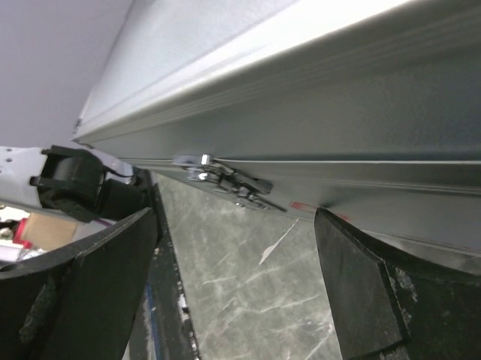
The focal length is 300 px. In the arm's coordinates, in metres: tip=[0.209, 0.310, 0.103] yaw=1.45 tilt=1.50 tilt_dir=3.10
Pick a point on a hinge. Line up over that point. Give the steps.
Hinge: at (243, 187)
Going straight down, the gripper lands at: (337, 255)
Gap right in the image ≈ 0.008 m (measured parallel to the ground, though from here the point appears left of the landing spot)
Gap up in the image ≈ 0.012 m
Image right, in the arm's axes = (cos(yaw), sin(yaw)) = (cos(1.45), sin(1.45)) = (0.121, 0.993)
Image up, in the arm's axes = (-sin(yaw), cos(yaw)) = (-0.993, 0.121)
Move = gap right × image right + gap up × image up = 0.008 × (0.121, 0.993) + 0.012 × (-0.993, 0.121) = (-0.011, 0.009) m
Goal = tip + move = (0.209, 0.310) + (-0.011, 0.009) = (0.198, 0.319) m
Distance to move = √((-0.011)² + 0.009²) = 0.014 m
Lined up before the move (within 0.02 m)? 0.014 < 0.02, so yes
